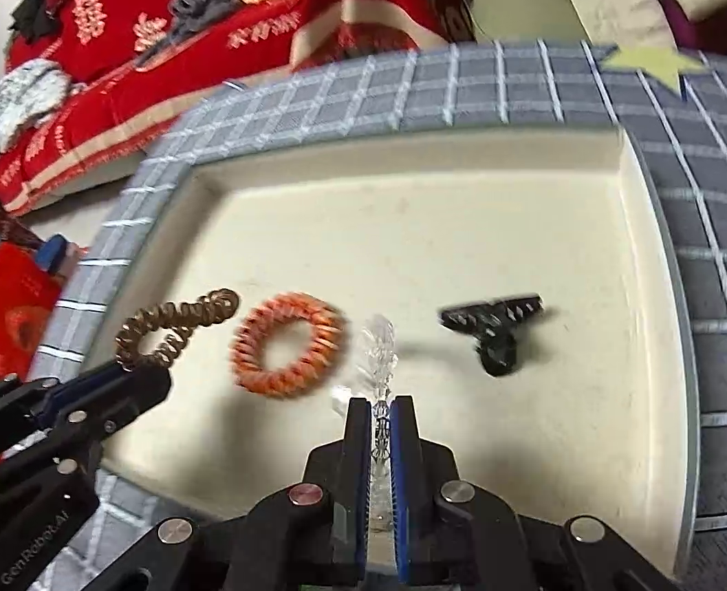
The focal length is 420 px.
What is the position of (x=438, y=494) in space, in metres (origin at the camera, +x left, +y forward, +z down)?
(-0.015, 0.078, 0.040)

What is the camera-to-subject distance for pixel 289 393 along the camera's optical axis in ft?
0.62

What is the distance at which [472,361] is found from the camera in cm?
17.2

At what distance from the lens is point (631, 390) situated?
0.468 ft

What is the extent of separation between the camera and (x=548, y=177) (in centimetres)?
21.5

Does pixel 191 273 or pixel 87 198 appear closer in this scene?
pixel 191 273

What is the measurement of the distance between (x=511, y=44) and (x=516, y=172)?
0.18 meters

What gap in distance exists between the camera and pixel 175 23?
109.7 centimetres

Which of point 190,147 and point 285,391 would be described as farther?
point 190,147

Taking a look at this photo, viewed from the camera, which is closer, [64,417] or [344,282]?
[64,417]

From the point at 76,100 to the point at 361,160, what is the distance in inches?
68.40

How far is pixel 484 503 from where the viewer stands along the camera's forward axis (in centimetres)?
7.3

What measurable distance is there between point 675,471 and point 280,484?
0.15 meters

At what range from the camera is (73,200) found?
1637mm

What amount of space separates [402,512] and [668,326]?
12.7 cm

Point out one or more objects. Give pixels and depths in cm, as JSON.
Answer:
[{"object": "cream tray", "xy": [649, 276], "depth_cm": 15.5}]

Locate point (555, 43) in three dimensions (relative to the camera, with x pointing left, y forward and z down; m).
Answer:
(-0.167, 0.297, -0.224)

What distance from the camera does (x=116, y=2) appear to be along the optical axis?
1266mm
